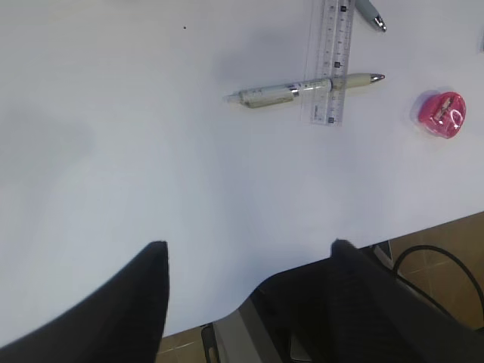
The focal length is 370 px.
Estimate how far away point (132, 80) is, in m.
0.316
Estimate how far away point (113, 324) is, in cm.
7.6
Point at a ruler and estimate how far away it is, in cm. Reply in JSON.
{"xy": [333, 60], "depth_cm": 34.4}
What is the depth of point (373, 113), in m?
0.354
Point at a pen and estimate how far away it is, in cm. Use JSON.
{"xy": [302, 88], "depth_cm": 33.7}
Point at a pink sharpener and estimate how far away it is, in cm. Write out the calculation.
Position in the image: (442, 113)
Edges: (432, 133), (453, 91)
Size in pixels = sqrt((453 - 432)^2 + (133 - 91)^2) = 47 px
Physical size ≈ 4.3 cm
Distance = focal length * physical size / size in pixels = 370 * 4.3 / 47 = 33.9 cm
